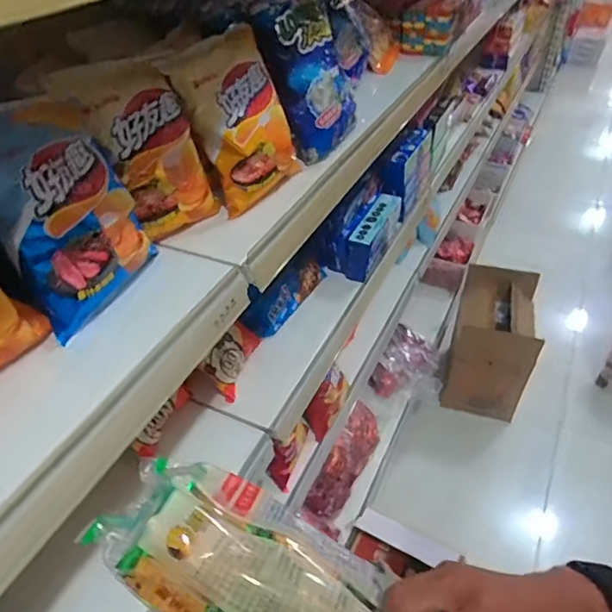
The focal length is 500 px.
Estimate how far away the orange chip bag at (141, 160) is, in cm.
61.2
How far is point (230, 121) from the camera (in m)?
0.632
